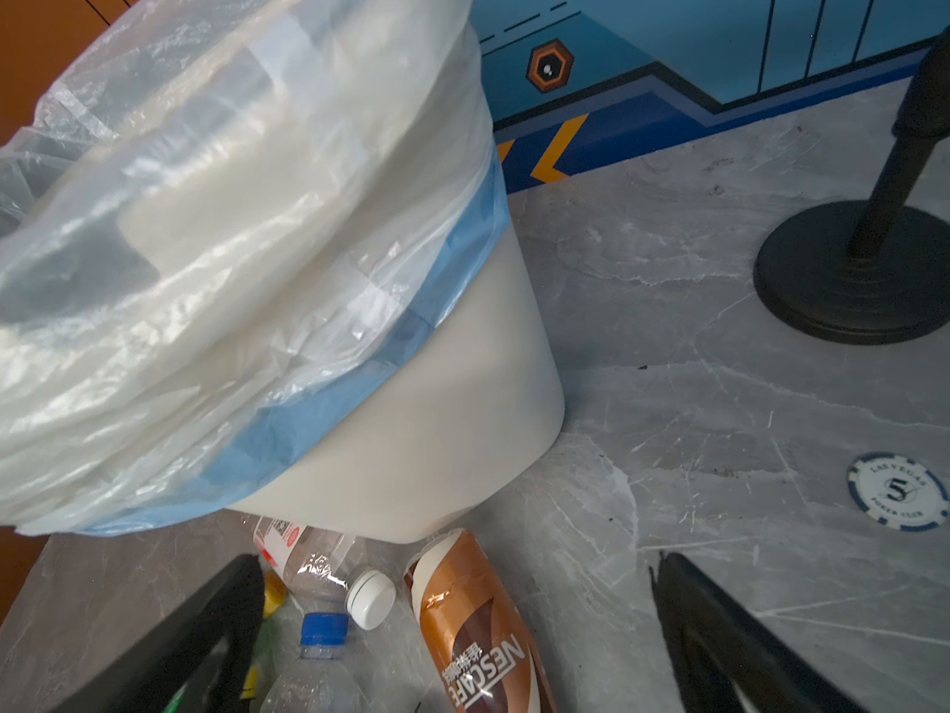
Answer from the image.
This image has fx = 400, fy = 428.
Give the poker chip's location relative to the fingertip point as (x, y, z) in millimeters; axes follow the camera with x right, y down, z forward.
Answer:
(249, 27, 131)
